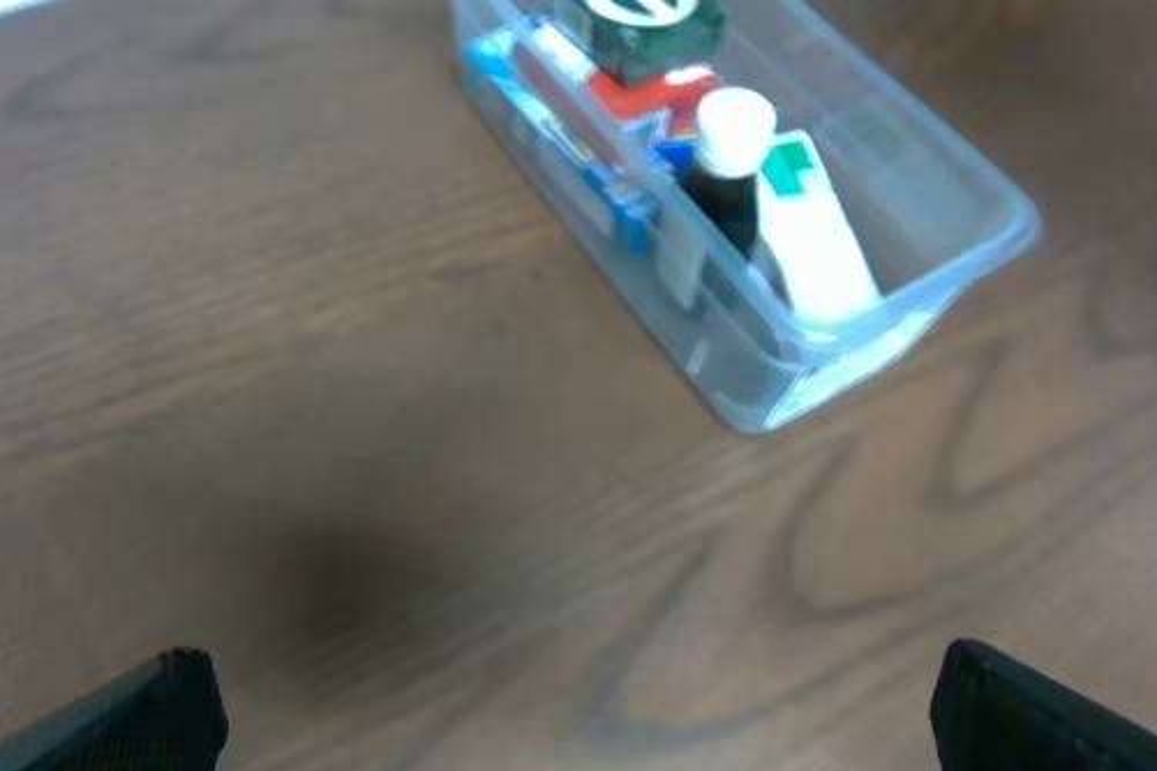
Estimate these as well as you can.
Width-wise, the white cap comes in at 3.1 cm.
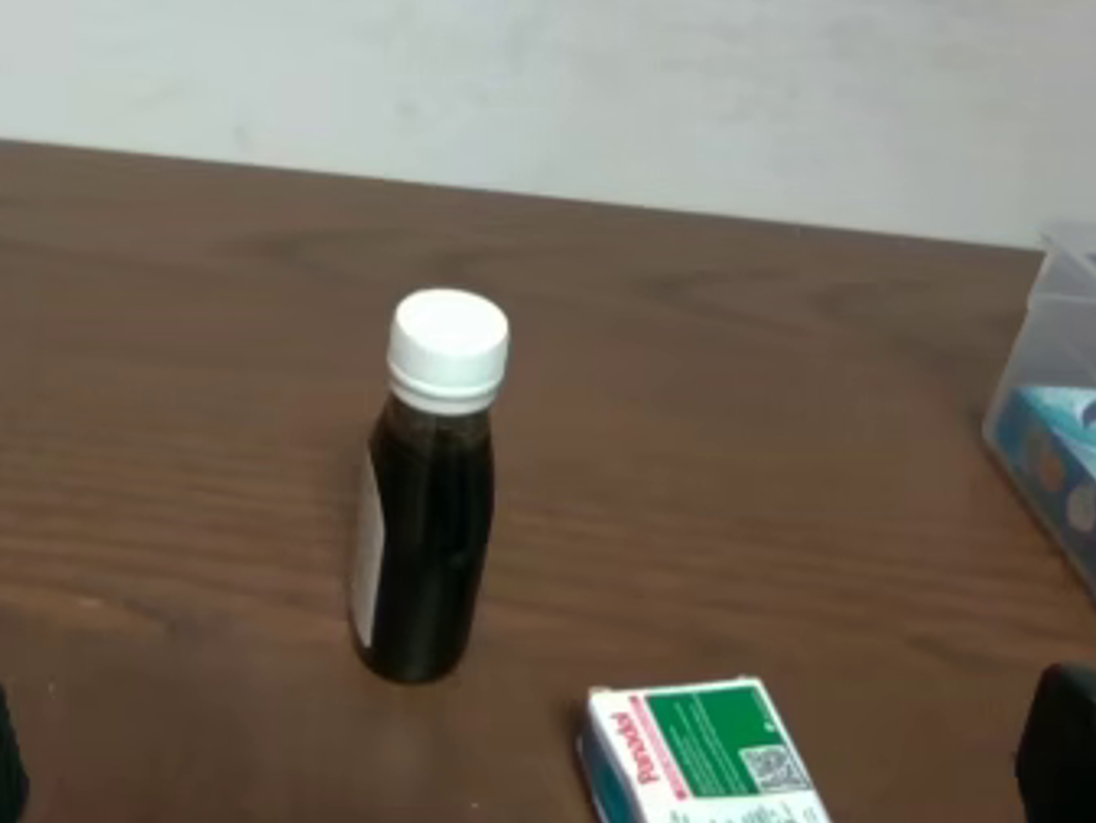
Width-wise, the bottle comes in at 3.5 cm.
